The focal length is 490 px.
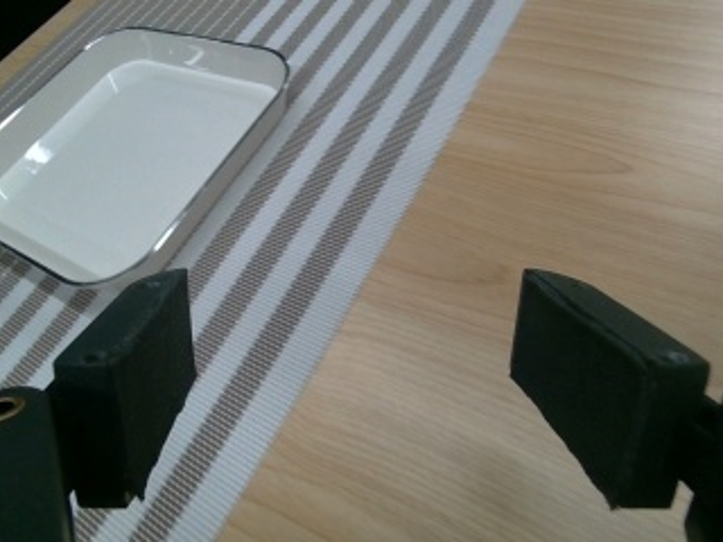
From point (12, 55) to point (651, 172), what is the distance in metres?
0.406

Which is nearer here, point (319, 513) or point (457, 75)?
point (319, 513)

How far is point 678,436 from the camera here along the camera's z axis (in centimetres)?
7.2

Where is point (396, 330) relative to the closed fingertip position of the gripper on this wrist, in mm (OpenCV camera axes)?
(14, 15, 61)

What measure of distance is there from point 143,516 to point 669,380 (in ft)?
0.505

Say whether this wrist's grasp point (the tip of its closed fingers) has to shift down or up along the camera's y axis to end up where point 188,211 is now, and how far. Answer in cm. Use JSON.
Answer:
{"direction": "up", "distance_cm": 3.2}

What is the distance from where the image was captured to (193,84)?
0.891 feet

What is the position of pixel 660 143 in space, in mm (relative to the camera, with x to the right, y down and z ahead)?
(114, -49, 199)

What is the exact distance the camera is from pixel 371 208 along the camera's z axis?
0.204m

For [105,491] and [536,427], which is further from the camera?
[536,427]

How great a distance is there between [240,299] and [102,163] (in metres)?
0.127

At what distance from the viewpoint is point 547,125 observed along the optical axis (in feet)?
0.698

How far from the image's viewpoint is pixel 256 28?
0.291m

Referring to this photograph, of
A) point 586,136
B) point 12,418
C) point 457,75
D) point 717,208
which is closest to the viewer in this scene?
point 12,418

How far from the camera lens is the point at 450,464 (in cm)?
14.9

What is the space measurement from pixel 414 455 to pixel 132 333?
0.107 m

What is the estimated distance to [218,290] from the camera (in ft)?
0.639

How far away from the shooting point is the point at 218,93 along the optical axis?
26.4cm

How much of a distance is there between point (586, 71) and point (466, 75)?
51mm

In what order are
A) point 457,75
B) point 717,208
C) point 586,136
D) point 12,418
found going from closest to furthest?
point 12,418 → point 717,208 → point 586,136 → point 457,75

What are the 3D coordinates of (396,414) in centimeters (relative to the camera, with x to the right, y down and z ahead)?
(1.1, 4.6, 15.9)

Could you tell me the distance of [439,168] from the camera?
0.210 m

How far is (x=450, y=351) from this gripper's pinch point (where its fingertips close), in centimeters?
6.6

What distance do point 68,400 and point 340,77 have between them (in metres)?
0.225

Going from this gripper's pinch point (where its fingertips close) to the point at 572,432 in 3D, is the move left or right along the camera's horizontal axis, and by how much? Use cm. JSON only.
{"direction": "right", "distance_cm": 3.8}

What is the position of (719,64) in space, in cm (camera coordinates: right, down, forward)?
(14.6, -8.5, 21.5)

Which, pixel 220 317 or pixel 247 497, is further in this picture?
pixel 220 317
